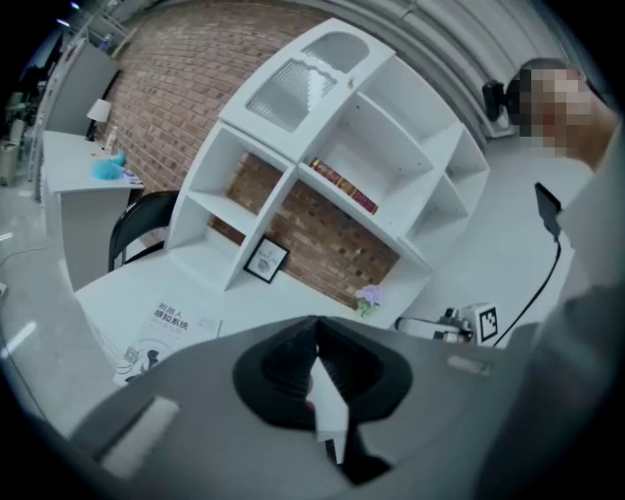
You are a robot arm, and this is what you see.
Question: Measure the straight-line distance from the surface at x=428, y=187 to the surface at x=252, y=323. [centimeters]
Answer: 78.9 centimeters

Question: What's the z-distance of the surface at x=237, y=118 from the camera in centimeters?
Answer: 32.3 centimeters

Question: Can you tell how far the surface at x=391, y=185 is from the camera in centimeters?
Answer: 66.6 centimeters

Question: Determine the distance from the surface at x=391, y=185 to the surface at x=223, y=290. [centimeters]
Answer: 88.6 centimeters

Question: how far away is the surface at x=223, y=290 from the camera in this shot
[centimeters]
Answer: 48.2 centimeters

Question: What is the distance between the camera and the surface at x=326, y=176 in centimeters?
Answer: 44.7 centimeters

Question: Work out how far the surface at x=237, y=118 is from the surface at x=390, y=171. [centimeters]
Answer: 68.5 centimeters

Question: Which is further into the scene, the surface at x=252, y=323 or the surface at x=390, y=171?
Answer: the surface at x=390, y=171

